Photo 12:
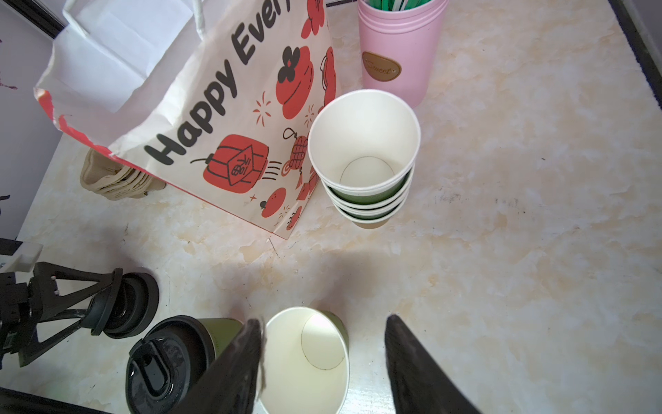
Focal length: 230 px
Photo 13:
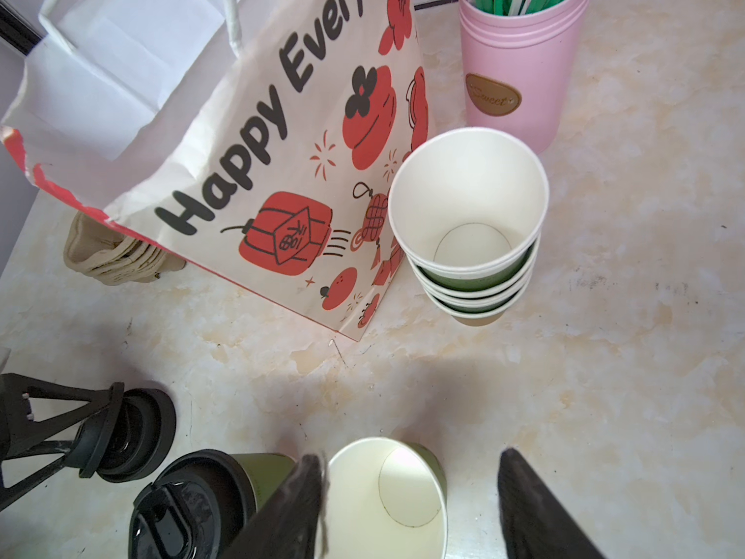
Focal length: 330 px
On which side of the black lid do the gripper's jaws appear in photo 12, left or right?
Right
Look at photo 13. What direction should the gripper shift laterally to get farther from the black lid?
Right
